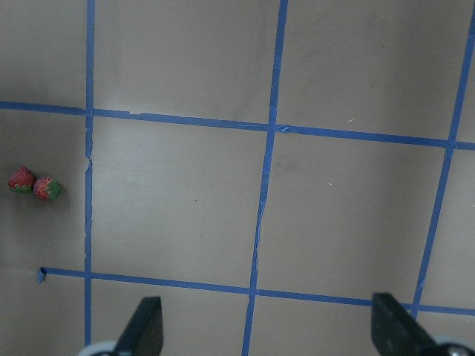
Where is the red strawberry at <22, 179> relative to my fingertips, in my own frame (cm)? Digits only. Use signs: + is right and down and forward.
[-30, -3, 30]
